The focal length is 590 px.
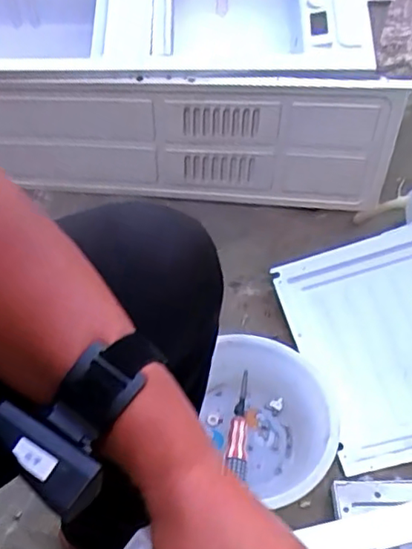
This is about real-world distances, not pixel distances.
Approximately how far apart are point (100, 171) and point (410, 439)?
0.72 metres

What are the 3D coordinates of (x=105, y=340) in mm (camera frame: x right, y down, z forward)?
(-55, 38, 322)

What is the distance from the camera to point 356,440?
33.01 inches

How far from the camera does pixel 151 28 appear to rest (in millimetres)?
1226

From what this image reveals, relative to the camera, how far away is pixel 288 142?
108.9 centimetres

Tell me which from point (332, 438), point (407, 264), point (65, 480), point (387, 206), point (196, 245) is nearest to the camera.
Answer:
point (65, 480)

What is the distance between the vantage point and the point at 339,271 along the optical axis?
98.4 cm

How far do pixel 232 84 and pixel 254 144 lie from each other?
0.11 m

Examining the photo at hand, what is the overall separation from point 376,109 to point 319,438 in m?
0.53

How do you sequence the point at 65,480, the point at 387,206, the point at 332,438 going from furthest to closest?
the point at 387,206, the point at 332,438, the point at 65,480

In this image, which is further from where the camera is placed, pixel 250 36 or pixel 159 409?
pixel 250 36

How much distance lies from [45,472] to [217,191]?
2.942ft

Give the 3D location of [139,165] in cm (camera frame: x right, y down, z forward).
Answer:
(-12.3, -18.9, 112.5)

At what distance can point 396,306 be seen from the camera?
0.95 metres

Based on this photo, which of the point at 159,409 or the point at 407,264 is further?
the point at 407,264

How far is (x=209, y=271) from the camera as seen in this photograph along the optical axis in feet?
1.60

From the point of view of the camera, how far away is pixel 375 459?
0.82 meters

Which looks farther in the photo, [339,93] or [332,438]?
[339,93]

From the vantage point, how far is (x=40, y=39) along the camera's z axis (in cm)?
126.8

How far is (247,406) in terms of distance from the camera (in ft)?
2.84

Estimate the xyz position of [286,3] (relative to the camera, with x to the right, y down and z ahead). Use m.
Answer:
(0.135, -0.460, 1.157)

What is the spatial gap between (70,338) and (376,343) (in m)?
0.70

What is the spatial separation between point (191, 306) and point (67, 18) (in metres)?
0.95
